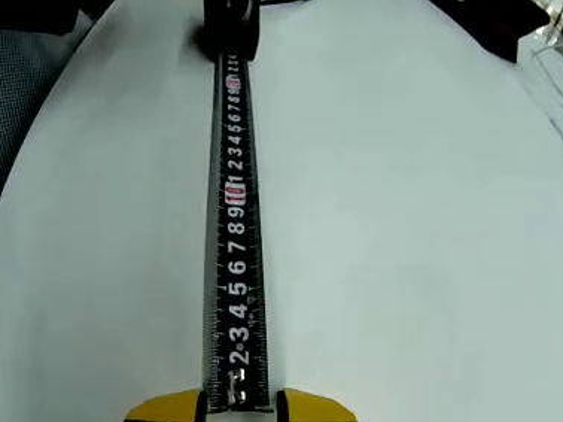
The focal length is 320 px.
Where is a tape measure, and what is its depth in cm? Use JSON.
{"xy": [236, 336], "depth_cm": 12.8}
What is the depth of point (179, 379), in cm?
13.1
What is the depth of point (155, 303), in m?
0.146
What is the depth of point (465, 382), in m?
0.124
